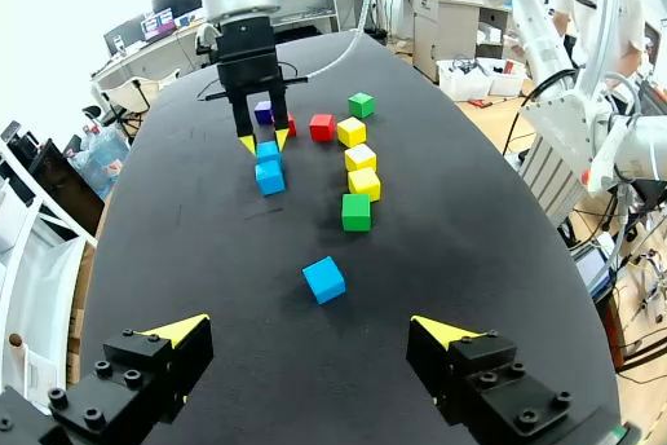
Query: will need to grip the blue cube at (323, 276), how wide is it
Result: 1.2 inches
Query: Which is nearer to us in this shot, the blue cube at (323, 276) or the yellow cube at (363, 181)?
Result: the blue cube
